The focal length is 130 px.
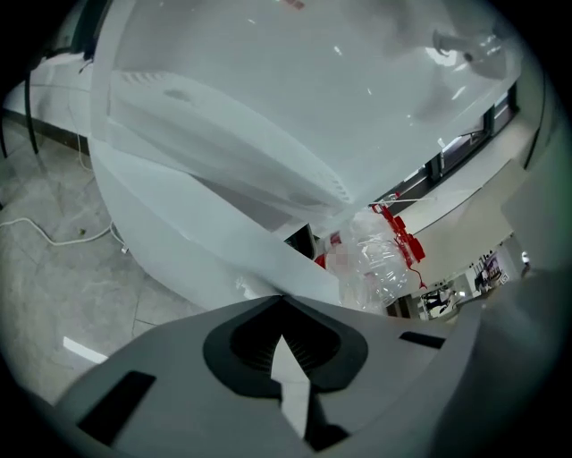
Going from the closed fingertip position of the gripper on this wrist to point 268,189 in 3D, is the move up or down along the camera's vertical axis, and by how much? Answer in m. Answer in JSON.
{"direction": "up", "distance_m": 0.085}

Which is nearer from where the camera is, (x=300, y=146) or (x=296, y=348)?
(x=296, y=348)

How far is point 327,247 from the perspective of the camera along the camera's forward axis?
0.644m

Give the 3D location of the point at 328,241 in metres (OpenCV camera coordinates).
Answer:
(0.217, 0.054, 0.659)

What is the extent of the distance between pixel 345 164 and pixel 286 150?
0.256ft

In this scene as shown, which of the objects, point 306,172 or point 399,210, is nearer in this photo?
point 306,172

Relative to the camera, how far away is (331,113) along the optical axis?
0.286ft

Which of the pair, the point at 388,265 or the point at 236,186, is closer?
the point at 236,186

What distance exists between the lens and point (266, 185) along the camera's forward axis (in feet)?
0.311

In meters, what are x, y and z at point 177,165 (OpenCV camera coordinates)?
(-0.096, -0.059, 0.096)

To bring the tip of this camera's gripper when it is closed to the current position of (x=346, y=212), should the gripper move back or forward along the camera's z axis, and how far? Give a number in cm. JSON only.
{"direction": "forward", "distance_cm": 4.8}

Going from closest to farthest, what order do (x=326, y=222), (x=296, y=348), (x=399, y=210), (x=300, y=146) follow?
(x=296, y=348) < (x=300, y=146) < (x=326, y=222) < (x=399, y=210)

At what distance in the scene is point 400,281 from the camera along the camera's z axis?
1.004ft

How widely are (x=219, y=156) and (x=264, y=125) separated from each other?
42mm

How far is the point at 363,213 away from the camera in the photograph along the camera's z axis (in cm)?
55.1

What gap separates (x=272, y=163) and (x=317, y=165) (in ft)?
0.184

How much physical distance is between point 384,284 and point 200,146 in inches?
18.40

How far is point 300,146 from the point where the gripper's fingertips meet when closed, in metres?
0.128

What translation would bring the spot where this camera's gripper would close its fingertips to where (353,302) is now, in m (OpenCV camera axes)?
(0.208, 0.176, 0.263)

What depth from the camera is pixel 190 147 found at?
63 millimetres

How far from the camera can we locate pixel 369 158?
12.2 centimetres

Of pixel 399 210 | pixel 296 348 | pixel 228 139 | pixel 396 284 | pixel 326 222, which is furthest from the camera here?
pixel 399 210

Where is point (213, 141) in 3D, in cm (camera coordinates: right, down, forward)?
(-3.9, -4.8, 6.1)

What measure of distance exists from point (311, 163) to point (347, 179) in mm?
60

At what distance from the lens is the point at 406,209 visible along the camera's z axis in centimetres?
97.9

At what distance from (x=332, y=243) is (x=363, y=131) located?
22.45 inches

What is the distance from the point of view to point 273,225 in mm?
242
